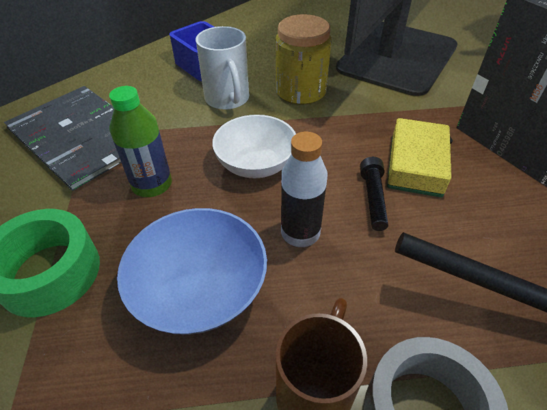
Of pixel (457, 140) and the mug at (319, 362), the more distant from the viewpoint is pixel (457, 140).
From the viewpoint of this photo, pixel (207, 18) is 89.7 cm away.
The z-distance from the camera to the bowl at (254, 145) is 60.9 cm.
